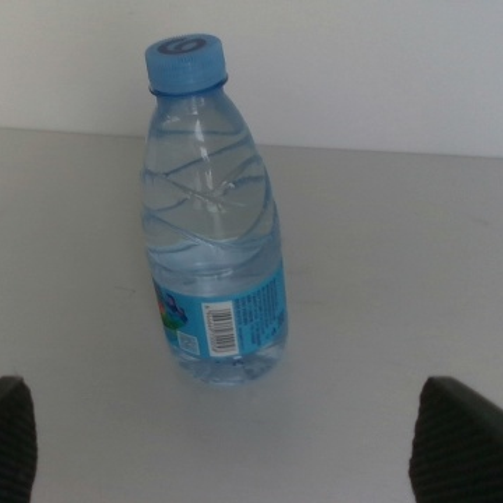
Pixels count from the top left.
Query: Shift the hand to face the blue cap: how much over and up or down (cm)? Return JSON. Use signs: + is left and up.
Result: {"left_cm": 1.0, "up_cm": 5.6}
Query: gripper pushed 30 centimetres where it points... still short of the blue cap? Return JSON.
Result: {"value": false}
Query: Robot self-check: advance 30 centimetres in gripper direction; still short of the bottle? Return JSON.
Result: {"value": false}
